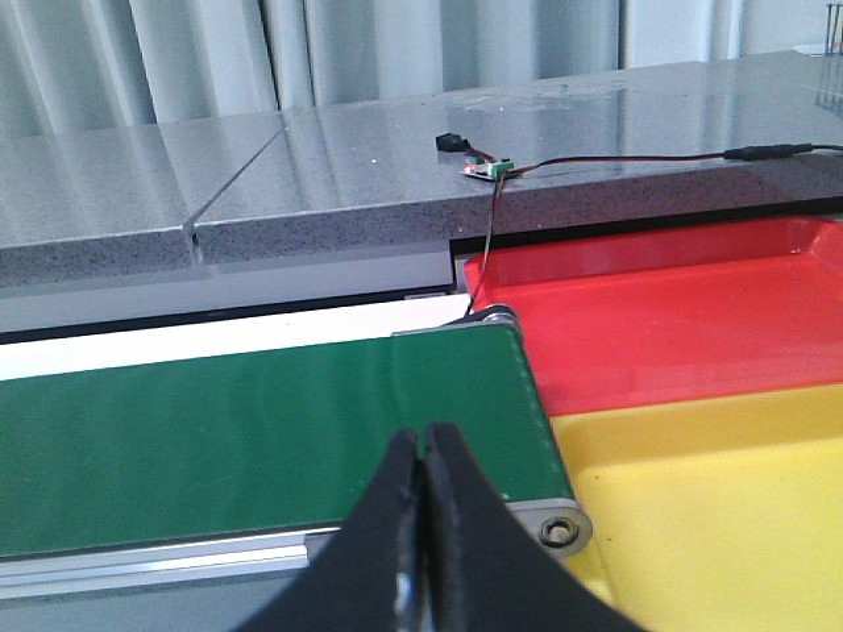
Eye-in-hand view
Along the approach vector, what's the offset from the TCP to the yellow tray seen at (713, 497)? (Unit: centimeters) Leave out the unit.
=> 18.7
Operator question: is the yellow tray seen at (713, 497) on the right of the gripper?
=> yes
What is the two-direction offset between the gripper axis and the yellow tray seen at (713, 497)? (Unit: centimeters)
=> right: 15.0 and down: 14.5
